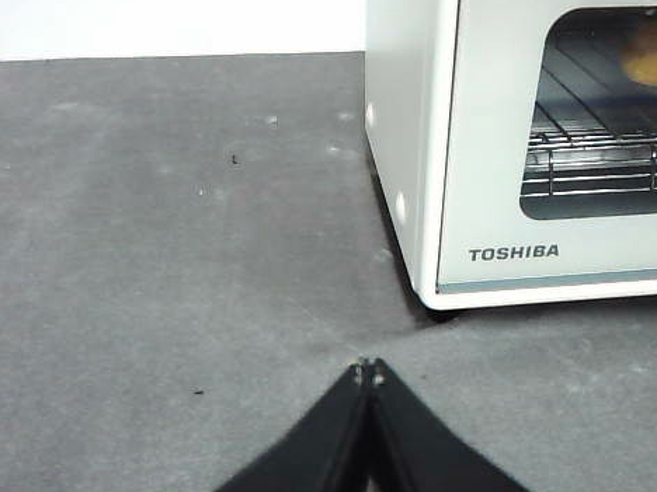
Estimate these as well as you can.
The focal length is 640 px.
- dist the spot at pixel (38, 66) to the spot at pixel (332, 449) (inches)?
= 27.7
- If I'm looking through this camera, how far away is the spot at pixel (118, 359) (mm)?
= 306
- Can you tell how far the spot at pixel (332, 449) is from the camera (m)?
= 0.091
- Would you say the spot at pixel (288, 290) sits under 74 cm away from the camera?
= Yes
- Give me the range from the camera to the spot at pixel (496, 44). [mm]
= 223
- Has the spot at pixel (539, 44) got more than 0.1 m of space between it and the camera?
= Yes
